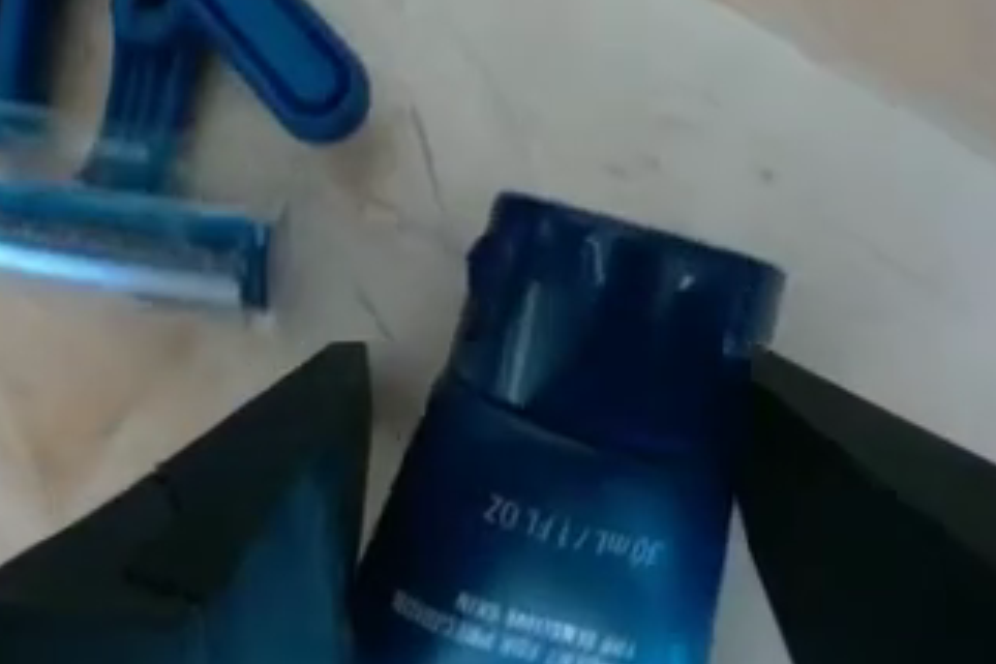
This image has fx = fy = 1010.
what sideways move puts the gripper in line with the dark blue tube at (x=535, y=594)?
0.4 cm left

